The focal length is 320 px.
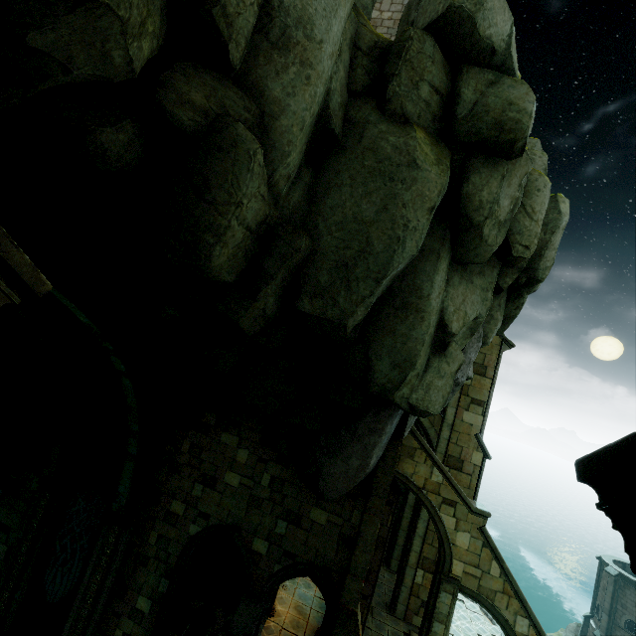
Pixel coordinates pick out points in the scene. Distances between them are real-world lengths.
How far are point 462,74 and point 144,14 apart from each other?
24.3 ft

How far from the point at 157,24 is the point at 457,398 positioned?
18981mm

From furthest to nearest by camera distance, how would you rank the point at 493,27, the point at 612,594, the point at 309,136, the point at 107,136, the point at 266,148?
the point at 612,594 > the point at 493,27 > the point at 309,136 > the point at 266,148 > the point at 107,136

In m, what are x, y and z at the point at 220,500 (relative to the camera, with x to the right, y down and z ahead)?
(-3.42, 6.37, 11.11)

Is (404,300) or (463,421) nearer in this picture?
(404,300)

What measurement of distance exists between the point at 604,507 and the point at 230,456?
1119 centimetres

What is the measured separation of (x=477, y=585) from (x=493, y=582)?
63 cm

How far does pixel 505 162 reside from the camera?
8219mm

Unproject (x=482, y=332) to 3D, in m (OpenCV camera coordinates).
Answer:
(6.14, 0.54, 11.88)

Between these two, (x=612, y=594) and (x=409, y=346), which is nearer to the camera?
(x=409, y=346)

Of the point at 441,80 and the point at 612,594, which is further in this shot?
the point at 612,594

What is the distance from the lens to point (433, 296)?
28.3 ft

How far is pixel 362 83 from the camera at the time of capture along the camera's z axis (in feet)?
25.4

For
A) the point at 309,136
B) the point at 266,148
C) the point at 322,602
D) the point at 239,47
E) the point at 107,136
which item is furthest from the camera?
the point at 322,602

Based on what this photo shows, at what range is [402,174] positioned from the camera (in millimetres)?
7480

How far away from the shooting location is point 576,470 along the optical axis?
226 centimetres

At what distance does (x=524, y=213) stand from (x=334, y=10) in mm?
7251

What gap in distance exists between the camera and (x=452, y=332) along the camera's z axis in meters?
9.16

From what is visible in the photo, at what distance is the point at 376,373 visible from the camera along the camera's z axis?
9.06m

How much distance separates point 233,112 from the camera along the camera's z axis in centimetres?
555

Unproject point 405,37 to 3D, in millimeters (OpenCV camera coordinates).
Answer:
(2050, -6545, 7414)

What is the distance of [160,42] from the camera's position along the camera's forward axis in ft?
15.6

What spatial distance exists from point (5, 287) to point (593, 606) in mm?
49344
